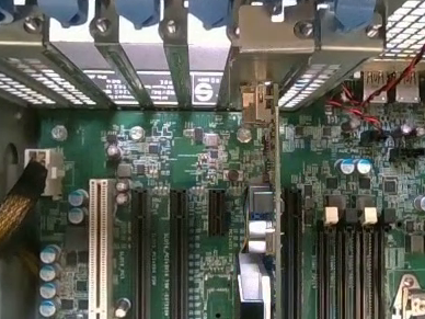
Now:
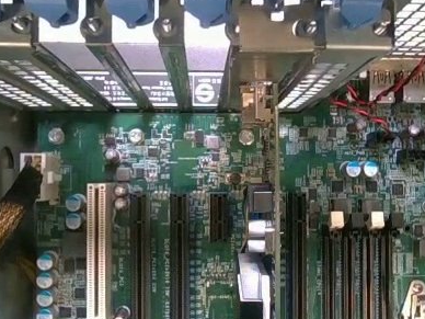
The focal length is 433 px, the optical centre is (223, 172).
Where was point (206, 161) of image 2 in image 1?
[205, 158]
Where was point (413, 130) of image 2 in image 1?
[405, 130]
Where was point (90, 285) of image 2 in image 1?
[92, 278]
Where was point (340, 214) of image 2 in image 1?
[334, 210]
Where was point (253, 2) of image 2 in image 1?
[253, 4]
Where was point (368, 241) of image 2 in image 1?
[361, 236]
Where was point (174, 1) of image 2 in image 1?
[178, 3]
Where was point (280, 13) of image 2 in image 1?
[280, 15]
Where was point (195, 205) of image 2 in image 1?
[194, 201]
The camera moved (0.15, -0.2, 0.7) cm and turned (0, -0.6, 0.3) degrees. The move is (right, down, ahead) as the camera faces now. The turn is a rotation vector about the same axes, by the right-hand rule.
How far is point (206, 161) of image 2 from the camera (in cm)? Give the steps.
In image 1: (205, 158)
Lens distortion: small
Without the rotation = (205, 158) rotated by (0, 0.6, -0.3) degrees = (209, 158)
Parallax in x = 209 - 206 = 3 px, too small to triangulate
Estimated depth ≈ 23.2 cm
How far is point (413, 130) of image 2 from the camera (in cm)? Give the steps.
In image 1: (405, 130)
Lens distortion: small
Without the rotation = (405, 130) rotated by (0, 0.6, -0.3) degrees = (410, 129)
Parallax in x = 410 - 413 = -3 px, too small to triangulate
Estimated depth ≈ 22.9 cm
